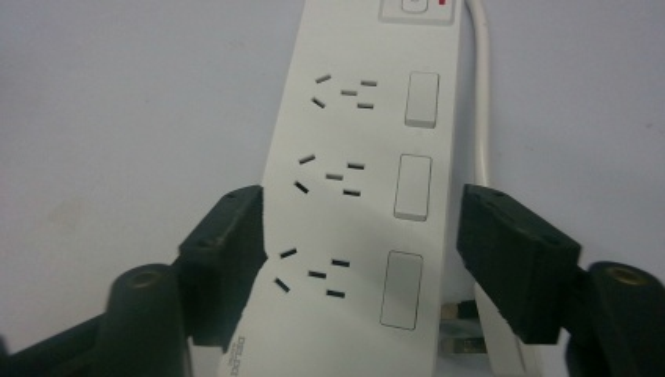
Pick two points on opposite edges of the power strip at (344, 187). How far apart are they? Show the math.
Real size ≈ 8.4 cm
Opposite edges: (263, 180), (447, 198)
Size in pixels = sqrt((447 - 263)^2 + (198 - 180)^2) = 185 px
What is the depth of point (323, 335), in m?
0.14
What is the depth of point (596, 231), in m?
0.16
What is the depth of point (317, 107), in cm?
16.9
